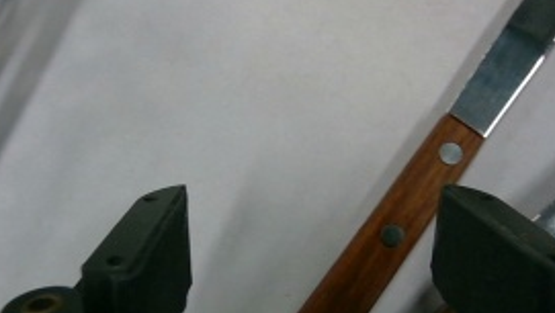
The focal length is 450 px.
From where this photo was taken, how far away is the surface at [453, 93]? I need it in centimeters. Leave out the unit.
13.2

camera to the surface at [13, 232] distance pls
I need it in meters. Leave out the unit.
0.131

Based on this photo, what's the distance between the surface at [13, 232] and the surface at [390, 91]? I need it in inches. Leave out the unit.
4.7

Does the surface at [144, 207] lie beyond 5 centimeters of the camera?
Yes.

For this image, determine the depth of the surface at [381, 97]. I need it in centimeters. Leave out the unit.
13.2

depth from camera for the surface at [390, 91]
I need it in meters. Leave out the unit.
0.132

